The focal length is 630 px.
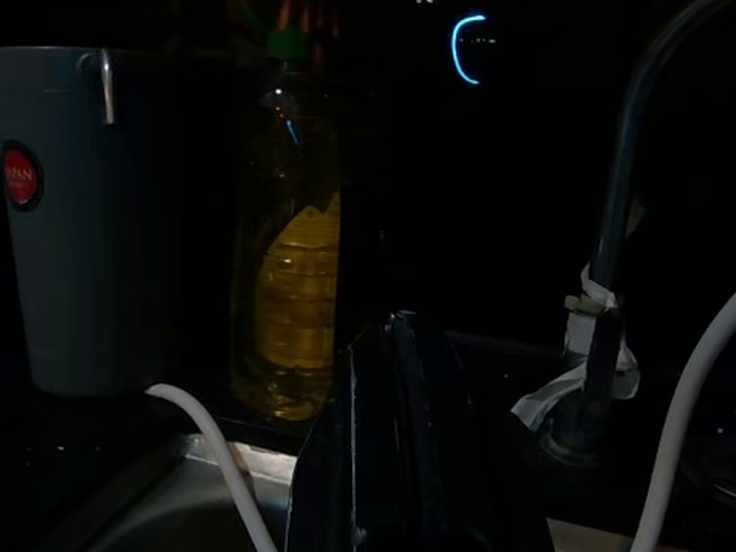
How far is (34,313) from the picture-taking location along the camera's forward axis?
1.382ft

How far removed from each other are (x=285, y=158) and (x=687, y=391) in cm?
26.5

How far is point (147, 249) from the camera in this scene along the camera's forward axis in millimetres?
419

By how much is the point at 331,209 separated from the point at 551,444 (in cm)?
20.9

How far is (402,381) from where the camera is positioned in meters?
0.086

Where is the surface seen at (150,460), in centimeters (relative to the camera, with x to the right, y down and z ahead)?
(-14.2, 12.0, 40.3)

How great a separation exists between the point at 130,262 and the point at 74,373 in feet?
0.289

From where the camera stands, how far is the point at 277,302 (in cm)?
43.4

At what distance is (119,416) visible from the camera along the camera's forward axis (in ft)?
1.375

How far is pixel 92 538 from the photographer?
349 mm

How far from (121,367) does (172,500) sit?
0.325ft

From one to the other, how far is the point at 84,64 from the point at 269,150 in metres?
0.124

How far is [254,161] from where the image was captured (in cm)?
40.5

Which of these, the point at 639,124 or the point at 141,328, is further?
the point at 141,328

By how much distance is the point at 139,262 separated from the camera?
0.417 meters

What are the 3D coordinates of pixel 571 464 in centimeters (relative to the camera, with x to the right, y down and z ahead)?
(12.9, 11.9, 40.1)

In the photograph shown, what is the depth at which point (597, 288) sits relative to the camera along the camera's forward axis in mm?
373

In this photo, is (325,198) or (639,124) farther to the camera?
(325,198)

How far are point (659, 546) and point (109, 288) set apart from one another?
1.225 ft

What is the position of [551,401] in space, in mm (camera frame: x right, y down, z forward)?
(105, 71, 362)
